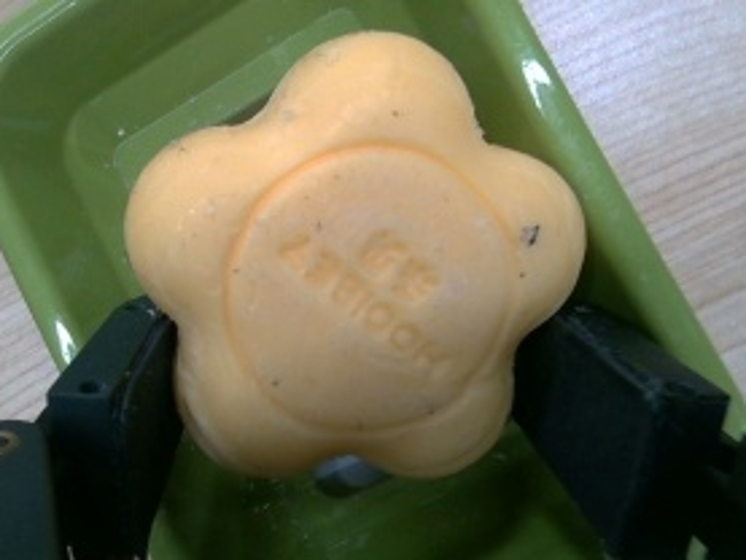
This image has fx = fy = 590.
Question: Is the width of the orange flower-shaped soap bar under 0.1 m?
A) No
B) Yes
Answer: B)

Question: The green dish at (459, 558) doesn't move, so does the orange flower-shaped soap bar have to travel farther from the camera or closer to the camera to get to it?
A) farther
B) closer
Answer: A)

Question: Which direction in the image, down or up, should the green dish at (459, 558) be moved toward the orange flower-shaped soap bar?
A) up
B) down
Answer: A)

